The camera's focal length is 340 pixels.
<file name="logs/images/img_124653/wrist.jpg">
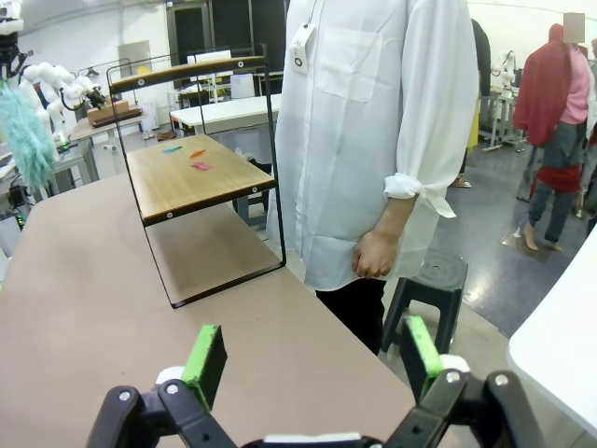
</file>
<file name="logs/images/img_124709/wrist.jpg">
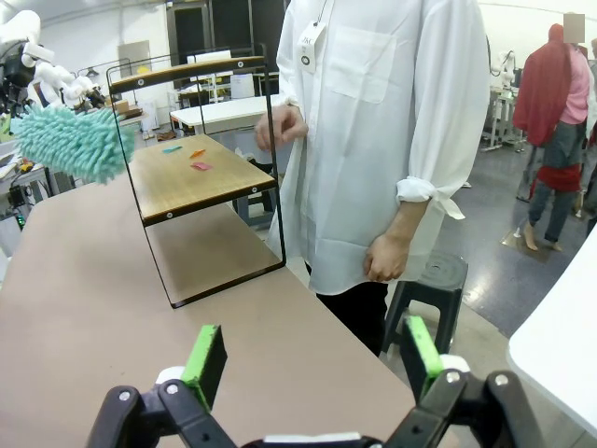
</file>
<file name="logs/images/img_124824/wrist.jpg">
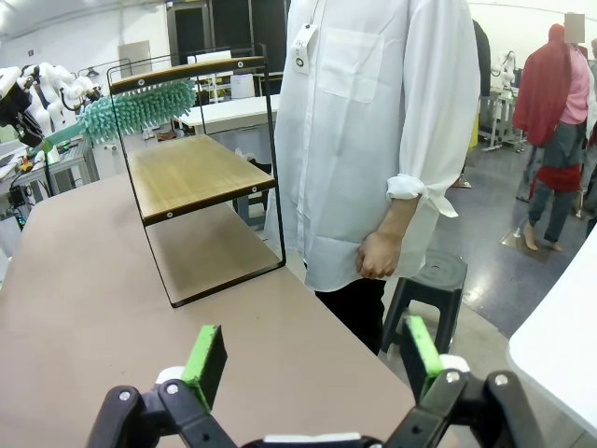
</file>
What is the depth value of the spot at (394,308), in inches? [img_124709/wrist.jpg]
About 50.0 in from the camera.
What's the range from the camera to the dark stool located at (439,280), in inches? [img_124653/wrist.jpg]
Close to 46.0 in.
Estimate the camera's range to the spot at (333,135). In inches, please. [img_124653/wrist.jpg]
Estimated at 24.6 in.
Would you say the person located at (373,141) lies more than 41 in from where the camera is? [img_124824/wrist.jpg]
No.
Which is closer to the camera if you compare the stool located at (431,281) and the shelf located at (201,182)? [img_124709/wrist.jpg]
Pretty sure it's the shelf.
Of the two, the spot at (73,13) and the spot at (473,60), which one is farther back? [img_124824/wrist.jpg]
That's the spot at (73,13).
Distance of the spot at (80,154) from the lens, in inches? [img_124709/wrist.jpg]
The depth is 16.3 in.
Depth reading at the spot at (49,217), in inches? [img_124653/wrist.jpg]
Its depth is about 32.7 in.
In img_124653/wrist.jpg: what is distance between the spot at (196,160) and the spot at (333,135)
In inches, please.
Best guess: 10.5 in.
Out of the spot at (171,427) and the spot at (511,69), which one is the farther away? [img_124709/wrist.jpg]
The spot at (511,69) is farther.
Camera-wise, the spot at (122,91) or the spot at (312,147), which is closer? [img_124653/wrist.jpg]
I'd say the spot at (122,91).
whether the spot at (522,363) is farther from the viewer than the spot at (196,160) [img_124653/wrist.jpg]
No.
